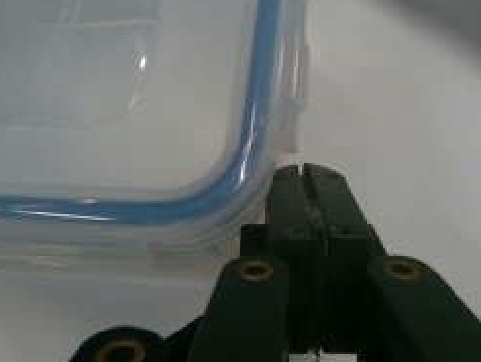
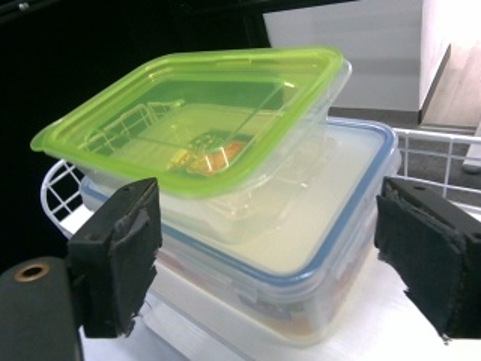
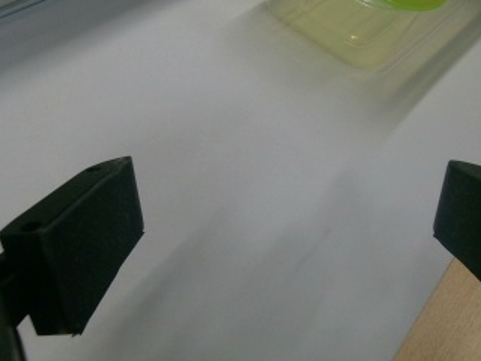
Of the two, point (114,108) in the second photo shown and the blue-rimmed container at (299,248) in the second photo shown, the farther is point (114,108) in the second photo shown.
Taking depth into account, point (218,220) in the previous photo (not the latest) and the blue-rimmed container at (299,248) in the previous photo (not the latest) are 4.3 cm apart.
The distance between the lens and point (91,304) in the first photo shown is 14.6 cm.
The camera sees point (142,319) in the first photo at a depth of 13.5 cm.
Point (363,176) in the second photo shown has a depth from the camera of 16.6 cm.
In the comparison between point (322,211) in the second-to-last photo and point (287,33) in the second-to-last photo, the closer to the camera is point (322,211) in the second-to-last photo.
